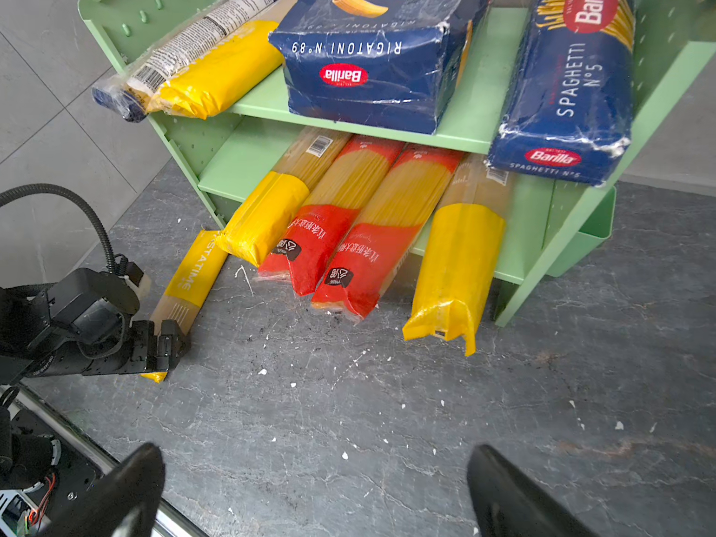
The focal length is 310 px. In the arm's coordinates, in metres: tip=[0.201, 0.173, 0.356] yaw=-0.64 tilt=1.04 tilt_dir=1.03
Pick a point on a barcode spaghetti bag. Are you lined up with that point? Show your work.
Barcode spaghetti bag: pixel (372, 250)
Going straight down, the gripper lands at: (367, 483)
Offset right in the picture ≈ 0.027 m
Offset up in the picture ≈ 0.202 m
Picture right, in the arm's axes = (cos(yaw), sin(yaw)) = (cos(-0.64), sin(-0.64)) = (0.802, -0.597)
Picture up, in the arm's axes = (-sin(yaw), cos(yaw)) = (0.597, 0.802)
Move = offset right × picture right + offset up × picture up = 0.027 × (0.802, -0.597) + 0.202 × (0.597, 0.802) = (0.142, 0.146) m
New position = tip + move = (0.201, 0.173) + (0.142, 0.146) = (0.343, 0.319) m
Distance to move = √(0.142² + 0.146²) = 0.204 m
Lined up (within 0.02 m)? 0.204 ≥ 0.02, so no
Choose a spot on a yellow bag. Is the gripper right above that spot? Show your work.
Yellow bag: pixel (471, 214)
Going straight down, the gripper lands at: (367, 483)
Offset right in the picture ≈ 0.138 m
Offset up in the picture ≈ 0.236 m
Picture right, in the arm's axes = (cos(yaw), sin(yaw)) = (cos(-0.64), sin(-0.64)) = (0.802, -0.597)
Picture up, in the arm's axes = (-sin(yaw), cos(yaw)) = (0.597, 0.802)
Move = offset right × picture right + offset up × picture up = 0.138 × (0.802, -0.597) + 0.236 × (0.597, 0.802) = (0.252, 0.107) m
New position = tip + move = (0.201, 0.173) + (0.252, 0.107) = (0.453, 0.280) m
Distance to move = √(0.252² + 0.107²) = 0.274 m
Lined up (within 0.02 m)? 0.274 ≥ 0.02, so no
